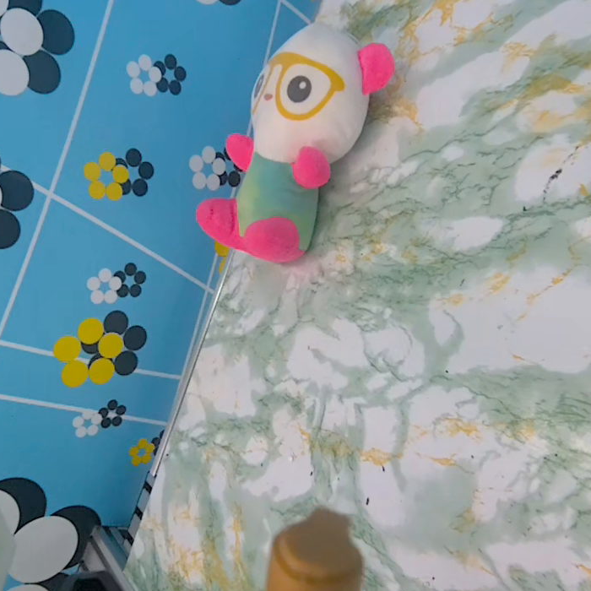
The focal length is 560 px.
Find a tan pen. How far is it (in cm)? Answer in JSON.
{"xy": [317, 564], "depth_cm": 7.0}
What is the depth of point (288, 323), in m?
0.506
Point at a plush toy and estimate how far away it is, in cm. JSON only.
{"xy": [317, 86], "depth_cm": 44.8}
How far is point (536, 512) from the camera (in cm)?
31.8
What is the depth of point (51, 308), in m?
0.576
